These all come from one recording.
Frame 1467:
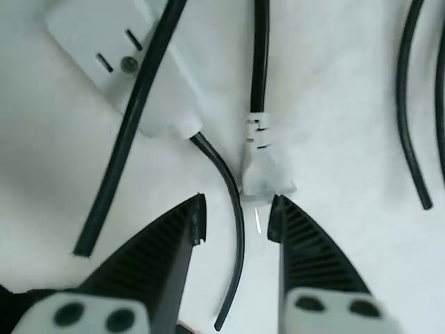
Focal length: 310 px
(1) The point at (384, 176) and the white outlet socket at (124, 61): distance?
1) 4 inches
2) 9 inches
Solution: 1
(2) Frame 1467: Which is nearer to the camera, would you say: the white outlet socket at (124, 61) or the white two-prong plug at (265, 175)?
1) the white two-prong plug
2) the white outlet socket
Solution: 2
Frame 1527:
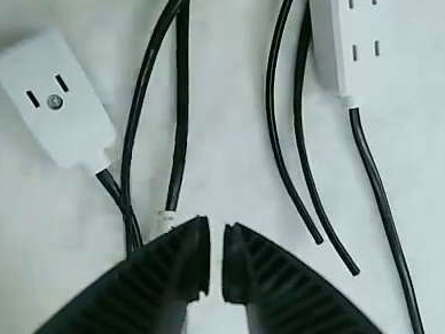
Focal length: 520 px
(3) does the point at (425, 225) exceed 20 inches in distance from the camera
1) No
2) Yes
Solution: 1
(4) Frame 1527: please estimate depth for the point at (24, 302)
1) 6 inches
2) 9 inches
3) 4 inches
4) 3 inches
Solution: 2
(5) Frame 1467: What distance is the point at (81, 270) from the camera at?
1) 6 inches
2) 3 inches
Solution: 1
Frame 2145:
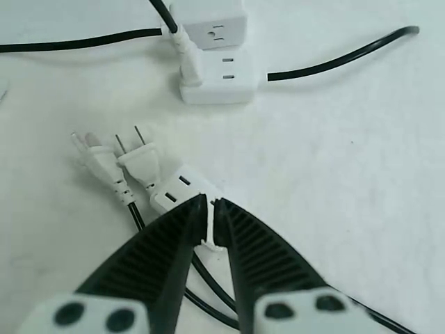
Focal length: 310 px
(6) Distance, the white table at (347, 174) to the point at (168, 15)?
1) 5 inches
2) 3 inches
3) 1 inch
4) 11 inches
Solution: 1
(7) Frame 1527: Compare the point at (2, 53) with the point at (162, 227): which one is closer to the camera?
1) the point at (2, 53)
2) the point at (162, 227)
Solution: 1
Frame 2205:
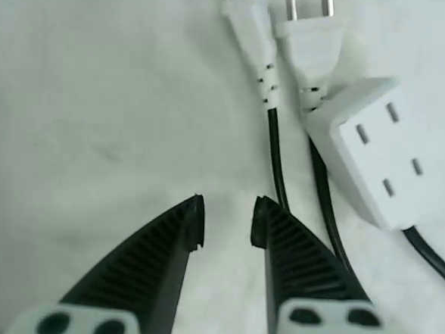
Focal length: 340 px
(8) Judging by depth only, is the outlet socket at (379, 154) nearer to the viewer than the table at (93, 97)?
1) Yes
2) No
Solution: 1
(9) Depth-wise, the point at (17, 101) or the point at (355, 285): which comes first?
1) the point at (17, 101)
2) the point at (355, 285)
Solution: 2
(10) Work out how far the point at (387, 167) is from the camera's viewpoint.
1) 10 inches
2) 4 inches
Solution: 2
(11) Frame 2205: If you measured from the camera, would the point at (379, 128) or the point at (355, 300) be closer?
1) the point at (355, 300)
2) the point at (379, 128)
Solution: 1
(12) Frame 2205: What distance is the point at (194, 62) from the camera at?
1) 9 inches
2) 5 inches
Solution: 2
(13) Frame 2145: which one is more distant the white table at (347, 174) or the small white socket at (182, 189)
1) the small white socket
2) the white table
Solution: 2
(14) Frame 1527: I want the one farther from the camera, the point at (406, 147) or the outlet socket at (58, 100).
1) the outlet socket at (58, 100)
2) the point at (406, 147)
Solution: 2
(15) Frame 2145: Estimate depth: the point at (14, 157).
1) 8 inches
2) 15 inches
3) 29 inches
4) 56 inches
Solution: 1
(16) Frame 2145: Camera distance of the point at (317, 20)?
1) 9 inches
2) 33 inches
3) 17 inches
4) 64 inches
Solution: 1
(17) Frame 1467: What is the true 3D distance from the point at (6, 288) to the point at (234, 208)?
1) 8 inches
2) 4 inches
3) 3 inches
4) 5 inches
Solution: 4
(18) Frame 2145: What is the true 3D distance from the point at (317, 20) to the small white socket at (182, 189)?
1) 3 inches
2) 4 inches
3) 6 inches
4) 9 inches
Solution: 3
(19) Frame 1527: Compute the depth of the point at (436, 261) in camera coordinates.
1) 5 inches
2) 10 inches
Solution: 2
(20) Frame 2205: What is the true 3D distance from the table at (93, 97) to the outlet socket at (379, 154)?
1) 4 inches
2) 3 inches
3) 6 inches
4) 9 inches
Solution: 1
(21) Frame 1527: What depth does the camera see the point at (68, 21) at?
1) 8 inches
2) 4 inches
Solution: 1
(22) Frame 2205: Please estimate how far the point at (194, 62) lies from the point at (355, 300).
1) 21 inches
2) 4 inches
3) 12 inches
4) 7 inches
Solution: 2
